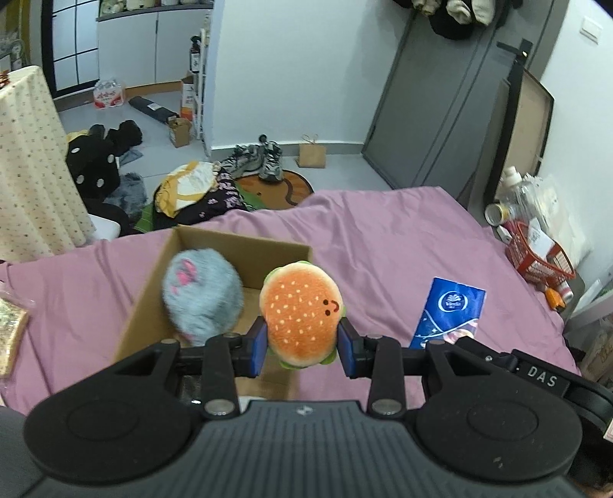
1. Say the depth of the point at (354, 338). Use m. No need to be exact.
0.11 m.
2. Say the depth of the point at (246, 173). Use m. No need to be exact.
1.29 m.
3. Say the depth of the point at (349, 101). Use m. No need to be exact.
1.34 m.
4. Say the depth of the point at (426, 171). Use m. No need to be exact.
1.25 m.
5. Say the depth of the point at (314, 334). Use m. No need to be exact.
0.14 m.
